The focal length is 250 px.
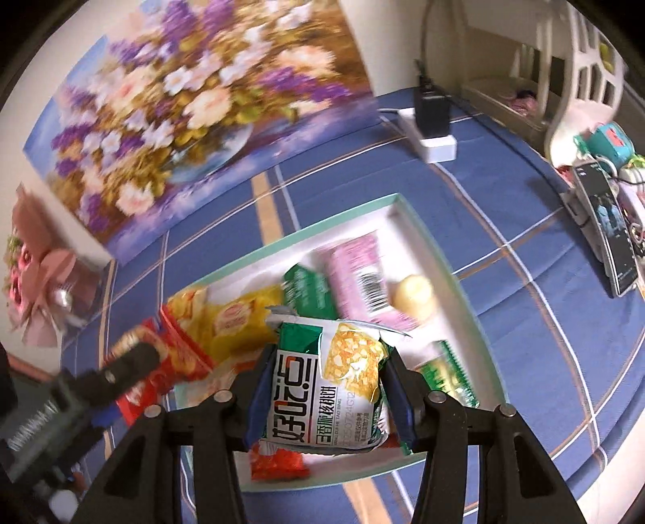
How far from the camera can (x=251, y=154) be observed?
1.124 ft

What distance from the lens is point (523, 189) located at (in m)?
0.226

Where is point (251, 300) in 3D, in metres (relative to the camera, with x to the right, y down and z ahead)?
(-0.067, 0.015, 0.212)

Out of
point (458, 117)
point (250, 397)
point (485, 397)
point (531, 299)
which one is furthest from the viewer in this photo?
point (458, 117)

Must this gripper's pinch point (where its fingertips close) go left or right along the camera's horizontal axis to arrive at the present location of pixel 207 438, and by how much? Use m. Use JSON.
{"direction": "left", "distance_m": 0.035}

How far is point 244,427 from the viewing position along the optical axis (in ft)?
0.211

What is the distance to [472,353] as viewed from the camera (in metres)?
0.176

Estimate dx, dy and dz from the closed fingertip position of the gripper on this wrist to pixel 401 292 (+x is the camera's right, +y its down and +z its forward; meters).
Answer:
(0.057, -0.029, 0.058)

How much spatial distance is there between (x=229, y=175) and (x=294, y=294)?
0.279 m

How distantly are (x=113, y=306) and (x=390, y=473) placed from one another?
1.805 ft

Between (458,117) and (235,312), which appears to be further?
(458,117)

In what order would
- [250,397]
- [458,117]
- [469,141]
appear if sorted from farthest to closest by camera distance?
[458,117] → [469,141] → [250,397]

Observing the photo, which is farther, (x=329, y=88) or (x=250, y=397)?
(x=329, y=88)

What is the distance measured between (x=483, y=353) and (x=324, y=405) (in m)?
0.143

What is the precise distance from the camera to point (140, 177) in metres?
0.300

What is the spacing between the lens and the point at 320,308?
194 mm

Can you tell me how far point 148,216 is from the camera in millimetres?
356

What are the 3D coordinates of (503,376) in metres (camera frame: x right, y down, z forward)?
(0.153, 0.081, 0.162)

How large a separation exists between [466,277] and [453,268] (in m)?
0.016

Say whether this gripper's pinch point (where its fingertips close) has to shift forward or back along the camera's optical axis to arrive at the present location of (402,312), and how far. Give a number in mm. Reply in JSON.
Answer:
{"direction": "forward", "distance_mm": 56}

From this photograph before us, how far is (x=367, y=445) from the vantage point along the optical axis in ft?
0.292

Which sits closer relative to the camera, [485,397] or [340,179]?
[485,397]

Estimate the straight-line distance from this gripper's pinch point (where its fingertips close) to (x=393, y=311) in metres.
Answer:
0.075

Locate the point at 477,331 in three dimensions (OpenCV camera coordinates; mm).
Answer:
(118, 37, 165)

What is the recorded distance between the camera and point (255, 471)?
6.94 inches

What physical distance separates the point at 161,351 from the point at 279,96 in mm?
355

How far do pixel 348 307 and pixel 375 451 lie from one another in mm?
125
